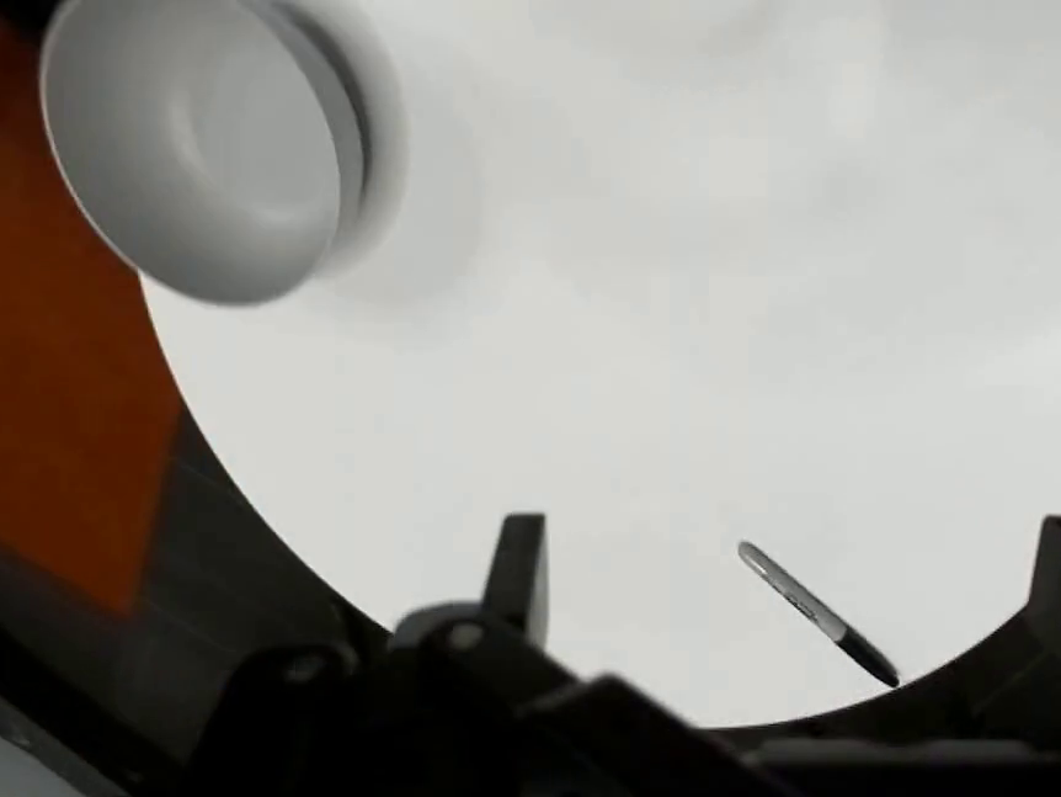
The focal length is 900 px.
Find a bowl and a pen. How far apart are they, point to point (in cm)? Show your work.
Bowl: pixel (206, 147), depth: about 52.2 cm
Pen: pixel (816, 614), depth: about 56.8 cm
Offset in the image plane: about 45.7 cm
Depth offset = 56.8 - 52.2 = 4.6 cm
Straight-line distance = sqrt(offset in the image plane^2 + depth offset^2) = sqrt(45.7^2 + 4.6^2) = 45.9 cm
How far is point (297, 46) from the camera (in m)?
0.438
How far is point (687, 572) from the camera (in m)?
0.587
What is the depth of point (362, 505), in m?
0.644
